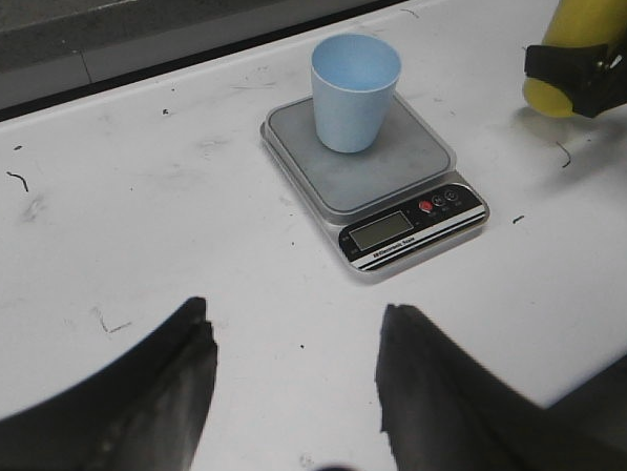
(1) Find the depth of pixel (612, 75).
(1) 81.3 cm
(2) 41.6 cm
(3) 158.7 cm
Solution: (2)
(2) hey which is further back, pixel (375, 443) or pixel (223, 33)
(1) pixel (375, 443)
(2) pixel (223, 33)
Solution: (2)
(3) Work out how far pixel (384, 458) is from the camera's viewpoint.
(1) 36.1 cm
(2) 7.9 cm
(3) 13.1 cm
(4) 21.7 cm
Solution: (1)
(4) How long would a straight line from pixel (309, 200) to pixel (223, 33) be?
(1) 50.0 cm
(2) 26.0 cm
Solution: (2)
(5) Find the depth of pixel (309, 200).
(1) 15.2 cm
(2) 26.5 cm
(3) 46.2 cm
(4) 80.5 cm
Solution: (3)
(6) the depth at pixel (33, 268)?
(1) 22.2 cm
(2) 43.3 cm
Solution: (2)
